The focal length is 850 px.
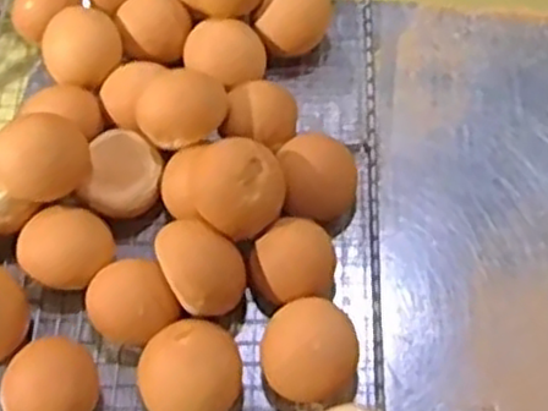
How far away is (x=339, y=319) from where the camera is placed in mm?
680

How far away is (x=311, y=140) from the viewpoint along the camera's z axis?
28.97 inches

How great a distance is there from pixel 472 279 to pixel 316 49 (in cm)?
28.7

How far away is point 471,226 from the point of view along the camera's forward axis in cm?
75.9

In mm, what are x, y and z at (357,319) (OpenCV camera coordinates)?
(71, 97, 722)

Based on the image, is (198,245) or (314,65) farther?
(314,65)

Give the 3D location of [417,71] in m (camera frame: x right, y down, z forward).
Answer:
(0.143, -0.134, 0.846)

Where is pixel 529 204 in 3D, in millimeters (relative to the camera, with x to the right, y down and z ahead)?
(230, -1, 766)

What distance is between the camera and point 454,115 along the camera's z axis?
820 millimetres

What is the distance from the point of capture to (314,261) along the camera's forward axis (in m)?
0.700

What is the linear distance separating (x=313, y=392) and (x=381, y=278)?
5.05 inches

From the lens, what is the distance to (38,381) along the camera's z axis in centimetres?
67.7

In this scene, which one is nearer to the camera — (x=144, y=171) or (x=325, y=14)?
(x=144, y=171)

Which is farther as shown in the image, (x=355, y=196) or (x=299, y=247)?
(x=355, y=196)

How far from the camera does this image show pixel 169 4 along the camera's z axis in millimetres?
843

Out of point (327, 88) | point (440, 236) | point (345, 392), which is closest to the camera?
point (345, 392)

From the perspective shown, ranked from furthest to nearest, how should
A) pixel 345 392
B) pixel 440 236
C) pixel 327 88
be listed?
pixel 327 88 > pixel 440 236 > pixel 345 392

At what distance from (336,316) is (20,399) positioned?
10.13 inches

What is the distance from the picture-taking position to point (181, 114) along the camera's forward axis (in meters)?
0.740

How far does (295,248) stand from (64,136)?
219 millimetres

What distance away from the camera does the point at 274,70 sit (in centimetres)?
84.5

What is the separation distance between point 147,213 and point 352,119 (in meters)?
0.216

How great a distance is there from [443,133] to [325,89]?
0.402 feet
